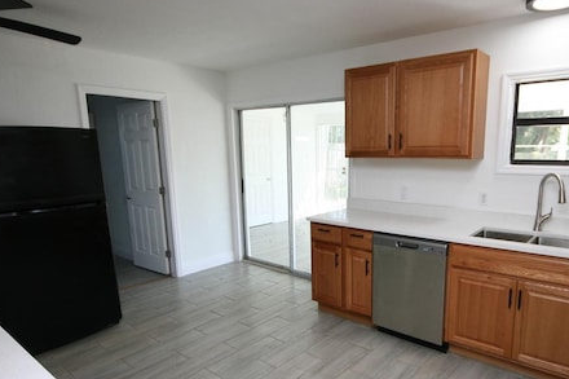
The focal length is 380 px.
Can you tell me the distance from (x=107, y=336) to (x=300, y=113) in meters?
2.91

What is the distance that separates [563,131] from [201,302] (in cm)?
353

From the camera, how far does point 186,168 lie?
470 cm

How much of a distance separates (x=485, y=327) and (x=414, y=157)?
1404mm

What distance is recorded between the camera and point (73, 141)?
3131 mm

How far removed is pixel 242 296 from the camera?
3.95 m

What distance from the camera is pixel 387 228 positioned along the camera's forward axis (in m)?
2.84

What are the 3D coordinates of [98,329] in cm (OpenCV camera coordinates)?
(-154, 119, 330)

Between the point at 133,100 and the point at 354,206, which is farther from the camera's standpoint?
the point at 133,100

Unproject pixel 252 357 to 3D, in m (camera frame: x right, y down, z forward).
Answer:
(-0.23, 1.26, 2.75)

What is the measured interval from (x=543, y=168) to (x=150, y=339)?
3346 millimetres

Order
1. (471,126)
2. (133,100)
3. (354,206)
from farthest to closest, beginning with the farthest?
(133,100)
(354,206)
(471,126)

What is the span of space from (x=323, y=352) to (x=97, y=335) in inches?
75.8

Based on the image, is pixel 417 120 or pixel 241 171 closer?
pixel 417 120

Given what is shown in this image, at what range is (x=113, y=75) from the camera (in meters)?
4.09

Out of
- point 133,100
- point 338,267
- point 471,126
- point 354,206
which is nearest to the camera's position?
point 471,126

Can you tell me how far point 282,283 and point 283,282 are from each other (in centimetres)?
4

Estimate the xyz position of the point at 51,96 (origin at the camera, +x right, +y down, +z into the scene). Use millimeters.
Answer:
(-2041, -805, 3721)

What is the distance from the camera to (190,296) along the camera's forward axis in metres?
4.03

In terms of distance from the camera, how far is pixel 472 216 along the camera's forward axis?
2907 millimetres

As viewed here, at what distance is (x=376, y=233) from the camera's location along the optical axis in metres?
2.89

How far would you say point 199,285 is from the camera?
4.37 m

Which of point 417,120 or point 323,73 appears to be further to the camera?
point 323,73
